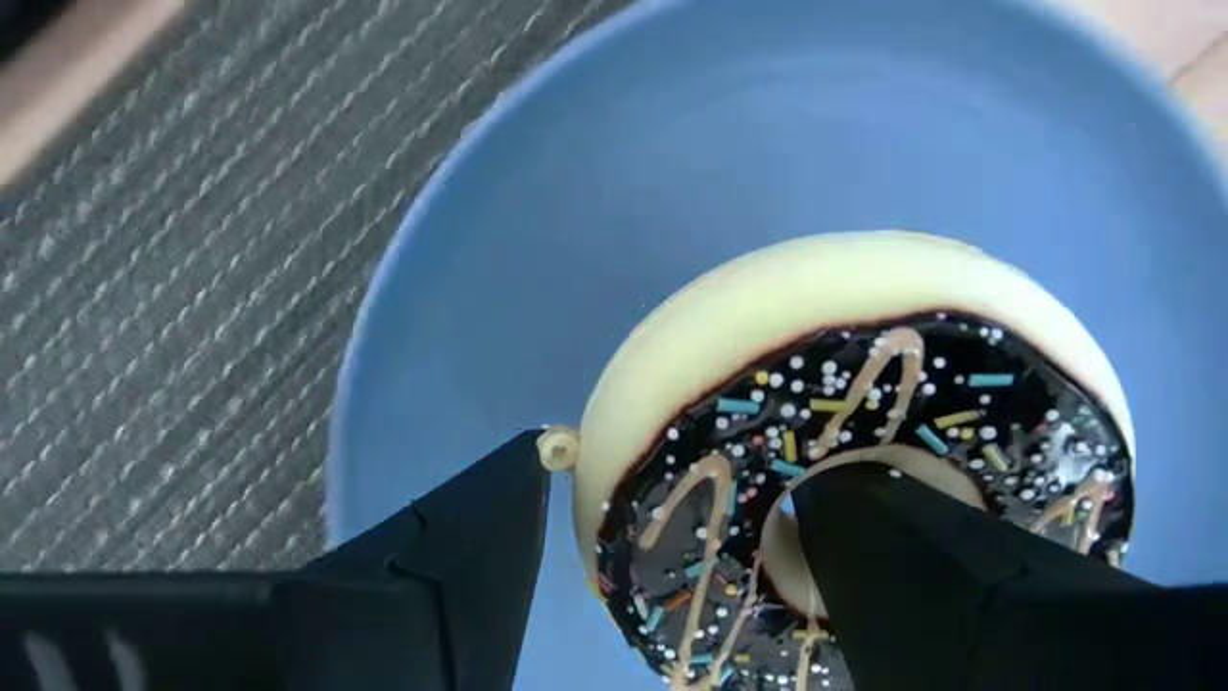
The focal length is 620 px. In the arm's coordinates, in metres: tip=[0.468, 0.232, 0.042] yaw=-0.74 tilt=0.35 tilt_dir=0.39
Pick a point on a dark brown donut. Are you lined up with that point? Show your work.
Dark brown donut: at (862, 442)
Spot straight below the gripper: (676, 461)
Offset right in the picture ≈ 0.020 m
Offset up in the picture ≈ 0.008 m
Picture right, in the arm's axes = (cos(yaw), sin(yaw)) = (cos(-0.74), sin(-0.74)) = (0.738, -0.674)
Picture up, in the arm's axes = (-sin(yaw), cos(yaw)) = (0.674, 0.738)
Move = offset right * picture right + offset up * picture up = 0.020 * (0.738, -0.674) + 0.008 * (0.674, 0.738) = (0.020, -0.008) m
Target = tip + move = (0.468, 0.232) + (0.020, -0.008) = (0.488, 0.224) m
Distance to move = sqrt(0.020^2 + (-0.008)^2) = 0.022 m
Lined up (within 0.02 m)? 0.022 >= 0.02, so no
